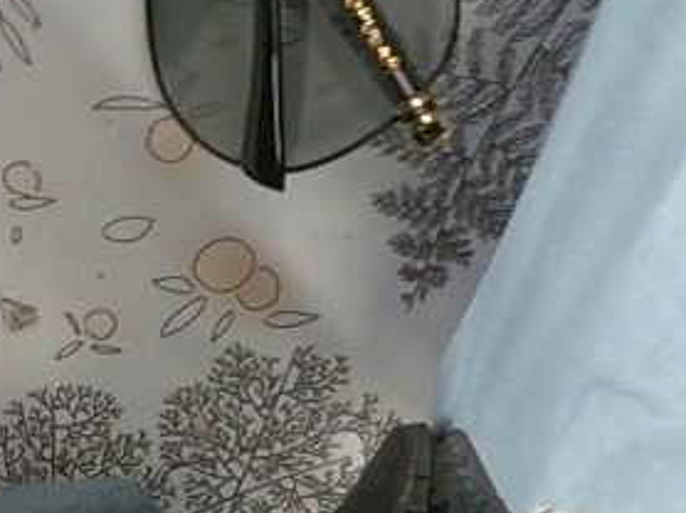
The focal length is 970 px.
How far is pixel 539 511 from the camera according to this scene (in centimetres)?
18.8

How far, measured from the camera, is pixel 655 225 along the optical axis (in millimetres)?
184

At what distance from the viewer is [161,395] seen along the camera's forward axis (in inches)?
7.09

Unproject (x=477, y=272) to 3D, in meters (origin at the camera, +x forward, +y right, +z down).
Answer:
(0.183, 0.026, 0.003)

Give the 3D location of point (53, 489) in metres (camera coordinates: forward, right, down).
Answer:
(0.141, -0.042, 0.034)

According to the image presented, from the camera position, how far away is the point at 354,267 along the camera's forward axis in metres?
0.18

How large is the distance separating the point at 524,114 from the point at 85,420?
0.10 meters

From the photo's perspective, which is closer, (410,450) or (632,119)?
(410,450)

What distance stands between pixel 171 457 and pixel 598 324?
0.09 metres

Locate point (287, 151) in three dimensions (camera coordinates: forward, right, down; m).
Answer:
(0.176, -0.010, -0.019)

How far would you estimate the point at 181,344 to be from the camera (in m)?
0.18

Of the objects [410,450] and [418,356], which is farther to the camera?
[418,356]

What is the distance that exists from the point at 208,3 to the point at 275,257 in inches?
1.81

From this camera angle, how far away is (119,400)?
0.18 meters

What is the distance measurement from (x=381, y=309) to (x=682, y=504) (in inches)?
2.99

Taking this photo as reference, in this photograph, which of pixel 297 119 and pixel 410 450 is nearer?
pixel 410 450

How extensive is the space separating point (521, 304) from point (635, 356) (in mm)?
28

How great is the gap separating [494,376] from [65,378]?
3.10 inches

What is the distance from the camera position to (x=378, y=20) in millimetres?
151

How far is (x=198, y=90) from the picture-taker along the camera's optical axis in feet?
0.57

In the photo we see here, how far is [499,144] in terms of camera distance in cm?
18.2
